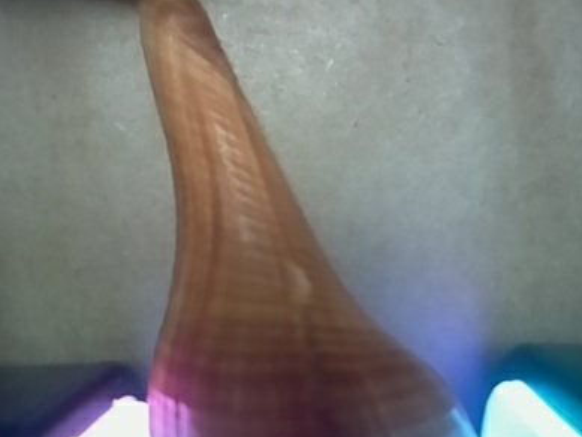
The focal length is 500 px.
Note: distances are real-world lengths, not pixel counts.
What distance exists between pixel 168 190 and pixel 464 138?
0.133ft

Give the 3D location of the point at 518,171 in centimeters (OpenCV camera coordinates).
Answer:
(3.2, -0.7, 6.8)

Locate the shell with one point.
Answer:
(280,364)

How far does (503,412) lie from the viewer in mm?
72

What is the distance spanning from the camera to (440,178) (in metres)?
0.07

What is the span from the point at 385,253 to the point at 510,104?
0.090 feet

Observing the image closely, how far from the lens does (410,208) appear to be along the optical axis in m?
0.07

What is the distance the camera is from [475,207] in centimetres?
6.7

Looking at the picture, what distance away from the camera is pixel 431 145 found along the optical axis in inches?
2.62

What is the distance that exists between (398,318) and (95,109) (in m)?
0.05

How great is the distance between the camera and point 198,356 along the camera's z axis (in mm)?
68

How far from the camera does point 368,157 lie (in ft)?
0.21

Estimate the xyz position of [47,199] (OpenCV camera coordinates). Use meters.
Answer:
(-0.031, -0.002, 0.062)

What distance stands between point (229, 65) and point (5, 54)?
0.03m

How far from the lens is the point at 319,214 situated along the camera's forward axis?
6.5cm
